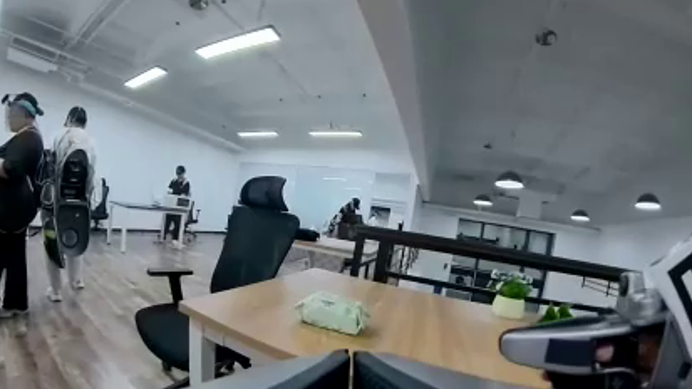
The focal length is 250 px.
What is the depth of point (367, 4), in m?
1.08
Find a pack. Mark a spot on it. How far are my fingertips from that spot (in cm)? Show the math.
Where the fingertips would meet: pixel (364, 343), depth: about 11.0 cm
Pack: pixel (334, 314), depth: about 58.7 cm
Forward = object depth - fingertip depth = 58.7 - 11.0 = 47.7 cm
Right of the fingertips: about -3.8 cm
Down from the fingertips: about 15.7 cm
Straight-line distance = sqrt(forward^2 + right^2 + down^2) = sqrt(47.7^2 + (-3.8)^2 + 15.7^2) = 50.4 cm
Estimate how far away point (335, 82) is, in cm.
421.8
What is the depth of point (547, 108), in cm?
310.5
